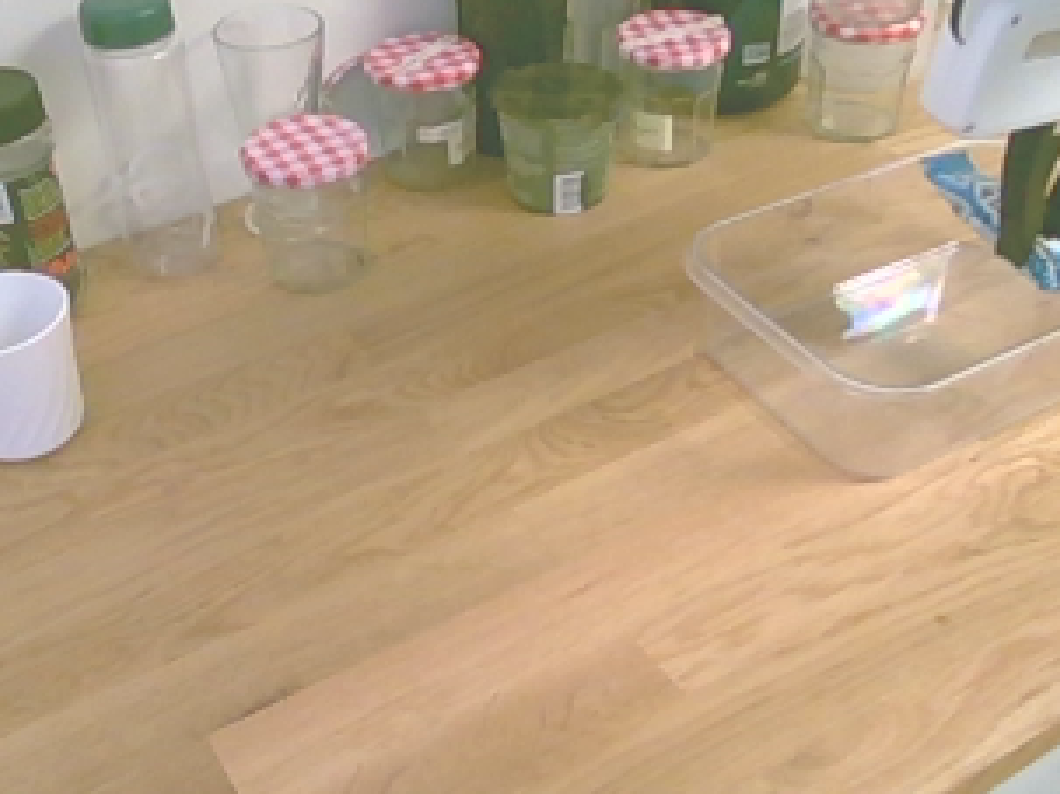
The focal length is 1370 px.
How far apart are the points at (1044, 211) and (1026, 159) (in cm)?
3.4
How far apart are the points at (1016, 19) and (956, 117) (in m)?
0.052
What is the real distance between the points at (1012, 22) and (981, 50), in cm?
1.8
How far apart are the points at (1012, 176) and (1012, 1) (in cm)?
13.3
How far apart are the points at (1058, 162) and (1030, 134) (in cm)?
2.4
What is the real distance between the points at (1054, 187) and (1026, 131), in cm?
3.9
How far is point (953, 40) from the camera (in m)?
0.663
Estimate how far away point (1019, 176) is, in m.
0.738
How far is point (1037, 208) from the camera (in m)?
0.738
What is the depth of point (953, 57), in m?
0.664
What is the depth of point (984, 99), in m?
0.665
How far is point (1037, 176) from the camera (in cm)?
72.5
